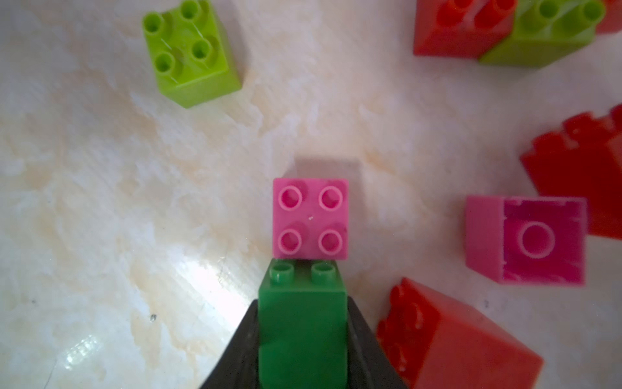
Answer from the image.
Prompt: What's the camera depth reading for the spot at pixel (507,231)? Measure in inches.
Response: 3.4 inches

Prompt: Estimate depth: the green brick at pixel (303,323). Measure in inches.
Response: 3.1 inches

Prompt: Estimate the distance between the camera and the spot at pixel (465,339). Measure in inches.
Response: 3.0 inches

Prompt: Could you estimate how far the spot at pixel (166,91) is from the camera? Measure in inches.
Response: 3.7 inches

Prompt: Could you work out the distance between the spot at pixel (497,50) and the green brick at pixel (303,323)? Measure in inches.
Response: 5.4 inches

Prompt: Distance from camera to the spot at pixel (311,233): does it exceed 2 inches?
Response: Yes

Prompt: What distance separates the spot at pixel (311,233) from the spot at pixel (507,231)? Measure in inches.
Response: 3.1 inches

